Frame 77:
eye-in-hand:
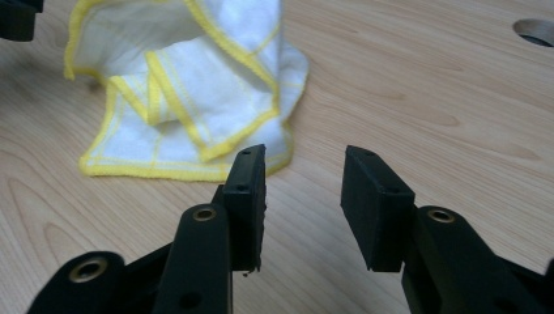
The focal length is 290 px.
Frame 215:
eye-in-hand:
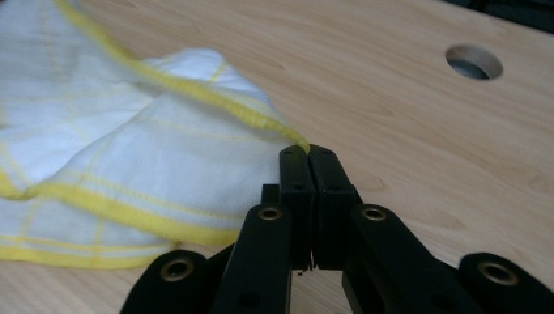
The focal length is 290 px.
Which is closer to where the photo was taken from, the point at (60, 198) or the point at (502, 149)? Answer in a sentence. The point at (60, 198) sits closer.
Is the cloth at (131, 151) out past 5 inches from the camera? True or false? true
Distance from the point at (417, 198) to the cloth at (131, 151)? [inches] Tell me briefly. Around 7.3 inches.
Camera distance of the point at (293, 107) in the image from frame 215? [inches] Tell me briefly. 8.7 inches.
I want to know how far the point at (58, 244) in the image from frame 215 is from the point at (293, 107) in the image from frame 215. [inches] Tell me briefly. Somewhere around 6.8 inches.
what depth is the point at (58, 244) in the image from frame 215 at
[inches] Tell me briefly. Depth: 6.2 inches.
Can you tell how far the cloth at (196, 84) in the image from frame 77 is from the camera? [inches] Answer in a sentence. The cloth at (196, 84) in the image from frame 77 sits about 7.1 inches away.
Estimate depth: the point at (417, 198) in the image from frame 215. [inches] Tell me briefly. Close to 7.2 inches.
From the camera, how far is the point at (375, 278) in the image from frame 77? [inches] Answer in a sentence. It's about 5.6 inches away.
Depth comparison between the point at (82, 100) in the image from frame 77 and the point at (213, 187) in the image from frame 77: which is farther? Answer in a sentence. The point at (82, 100) in the image from frame 77 is the farther one.
